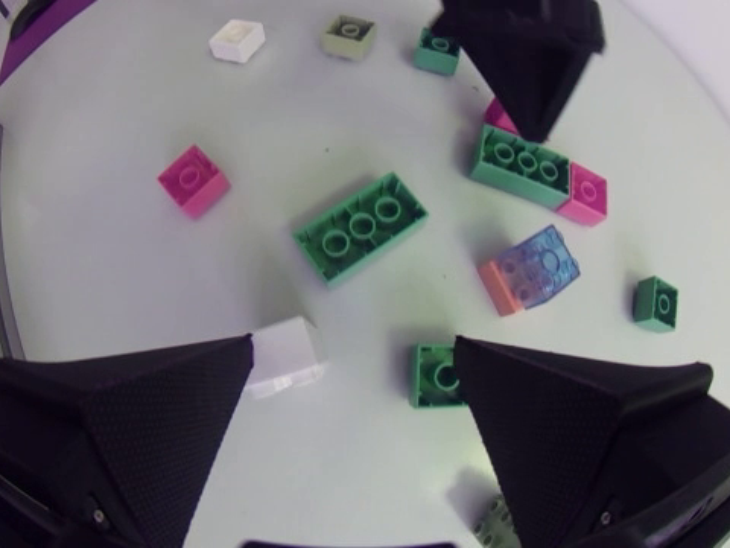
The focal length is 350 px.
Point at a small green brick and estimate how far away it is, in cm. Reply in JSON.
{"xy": [653, 306], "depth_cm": 16.7}
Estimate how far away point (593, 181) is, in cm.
19.1
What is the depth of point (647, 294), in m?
0.173
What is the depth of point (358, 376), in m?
0.173
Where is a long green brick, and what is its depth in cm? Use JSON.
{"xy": [359, 229], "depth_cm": 18.0}
